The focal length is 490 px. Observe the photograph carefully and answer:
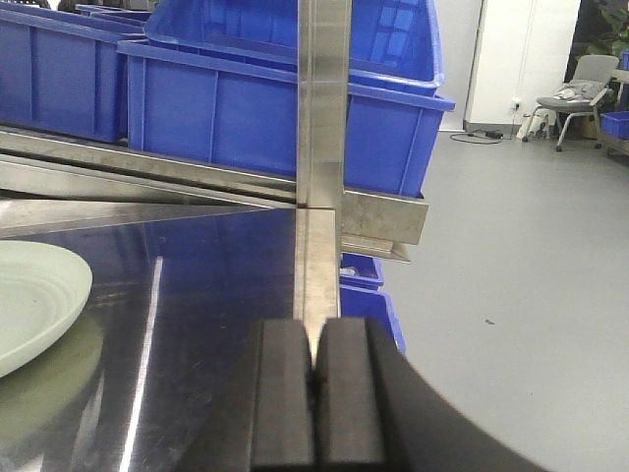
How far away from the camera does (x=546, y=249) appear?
2669 mm

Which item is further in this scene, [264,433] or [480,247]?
[480,247]

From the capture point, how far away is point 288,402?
8.6 centimetres

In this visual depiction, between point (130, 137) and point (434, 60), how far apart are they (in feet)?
1.469

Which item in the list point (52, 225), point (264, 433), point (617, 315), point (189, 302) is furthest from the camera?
point (617, 315)

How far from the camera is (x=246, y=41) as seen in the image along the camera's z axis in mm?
902

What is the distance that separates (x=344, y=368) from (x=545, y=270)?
8.529 ft

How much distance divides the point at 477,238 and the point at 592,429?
4.689 feet

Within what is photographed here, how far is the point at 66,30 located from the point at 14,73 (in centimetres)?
12.4

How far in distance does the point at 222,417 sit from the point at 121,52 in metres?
0.665

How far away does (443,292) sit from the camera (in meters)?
2.161

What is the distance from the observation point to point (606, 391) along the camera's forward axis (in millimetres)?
1608

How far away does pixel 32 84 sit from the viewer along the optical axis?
75.4 centimetres

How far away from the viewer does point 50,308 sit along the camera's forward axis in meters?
0.402

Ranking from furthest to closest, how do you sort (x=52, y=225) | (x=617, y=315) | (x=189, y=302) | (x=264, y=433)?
(x=617, y=315) > (x=52, y=225) > (x=189, y=302) > (x=264, y=433)

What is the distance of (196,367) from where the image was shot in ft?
1.170

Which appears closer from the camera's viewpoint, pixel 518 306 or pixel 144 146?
pixel 144 146

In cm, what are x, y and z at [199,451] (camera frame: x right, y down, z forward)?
(-1.7, 3.5, 7.4)

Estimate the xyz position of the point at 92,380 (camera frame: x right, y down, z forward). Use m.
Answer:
(-0.154, 0.112, 0.341)

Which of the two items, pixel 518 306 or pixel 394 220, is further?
pixel 518 306

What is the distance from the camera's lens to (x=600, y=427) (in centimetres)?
146.2

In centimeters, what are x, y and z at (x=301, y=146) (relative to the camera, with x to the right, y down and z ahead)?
(-1.7, -10.0, 65.3)

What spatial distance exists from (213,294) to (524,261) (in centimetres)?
238.6
